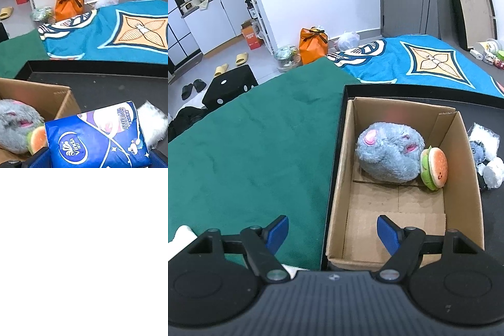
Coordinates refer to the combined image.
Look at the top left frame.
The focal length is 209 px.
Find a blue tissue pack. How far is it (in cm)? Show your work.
Position in the image: (96, 142)
Edge pixels: (50, 153), (142, 133)
Span in pixels = sqrt((142 - 50)^2 + (153 - 133)^2) = 94 px
True span ≈ 6.1 cm
Distance from the camera = focal length * true span / span in pixels = 209 * 6.1 / 94 = 13.6 cm
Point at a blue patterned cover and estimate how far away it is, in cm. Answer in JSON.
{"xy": [150, 33], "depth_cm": 49.0}
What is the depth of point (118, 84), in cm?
39.7
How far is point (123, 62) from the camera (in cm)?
39.0
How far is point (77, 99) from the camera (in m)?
0.391
